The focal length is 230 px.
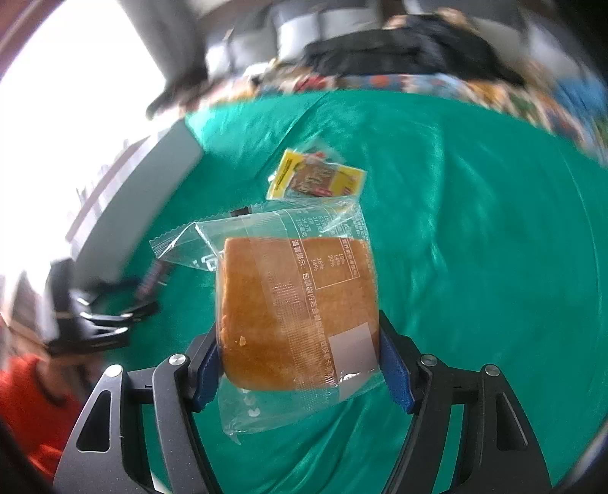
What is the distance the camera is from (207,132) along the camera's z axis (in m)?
0.464

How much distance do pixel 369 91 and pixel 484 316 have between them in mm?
415

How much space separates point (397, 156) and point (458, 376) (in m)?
0.248

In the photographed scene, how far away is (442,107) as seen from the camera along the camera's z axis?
27.4cm

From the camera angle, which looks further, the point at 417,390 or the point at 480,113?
the point at 480,113

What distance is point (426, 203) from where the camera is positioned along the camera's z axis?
203mm

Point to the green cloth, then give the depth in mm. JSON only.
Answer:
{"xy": [475, 235], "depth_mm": 170}

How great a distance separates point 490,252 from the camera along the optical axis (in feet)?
0.517

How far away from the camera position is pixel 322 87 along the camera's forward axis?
62.3cm

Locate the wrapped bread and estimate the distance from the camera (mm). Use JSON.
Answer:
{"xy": [296, 311], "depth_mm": 92}

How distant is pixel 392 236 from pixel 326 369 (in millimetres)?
145

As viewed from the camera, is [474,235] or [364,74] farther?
[364,74]

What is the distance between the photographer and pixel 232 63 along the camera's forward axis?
103.0 centimetres

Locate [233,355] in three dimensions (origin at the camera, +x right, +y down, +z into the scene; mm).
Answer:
(-27, 42, 86)

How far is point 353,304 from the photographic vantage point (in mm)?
96

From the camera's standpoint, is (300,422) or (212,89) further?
(212,89)

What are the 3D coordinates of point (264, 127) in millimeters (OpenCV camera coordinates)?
(-68, -227, 381)

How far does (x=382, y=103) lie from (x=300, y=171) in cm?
21.7

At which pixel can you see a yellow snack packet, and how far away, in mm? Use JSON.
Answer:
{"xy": [315, 176], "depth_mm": 250}

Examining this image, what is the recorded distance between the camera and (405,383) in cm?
6.6
